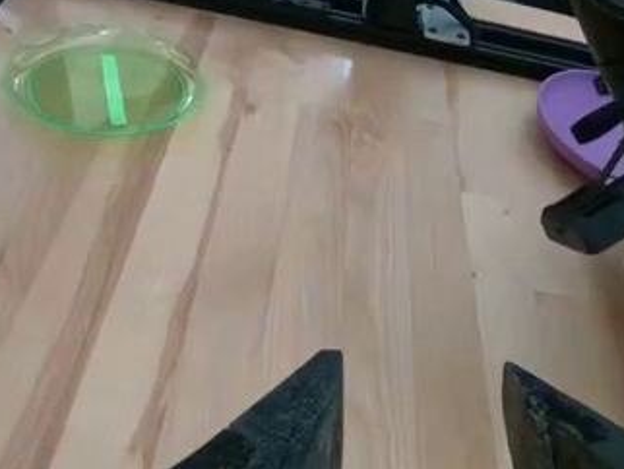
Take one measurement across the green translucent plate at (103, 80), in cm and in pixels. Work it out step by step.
Physical span ≈ 15.2 cm
Opposite edges: (2, 80), (198, 80)
Span in the image = 198 - 2 = 196 px
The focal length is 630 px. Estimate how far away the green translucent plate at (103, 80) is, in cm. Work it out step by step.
Depth = focal length · physical span / span in the image = 630 · 15.2 / 196 = 48.9 cm
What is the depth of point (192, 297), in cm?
38.6
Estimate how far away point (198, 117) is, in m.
0.51
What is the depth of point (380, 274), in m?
0.43
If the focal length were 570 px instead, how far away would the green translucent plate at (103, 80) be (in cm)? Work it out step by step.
Depth = focal length · physical span / span in the image = 570 · 15.2 / 196 = 44.2 cm
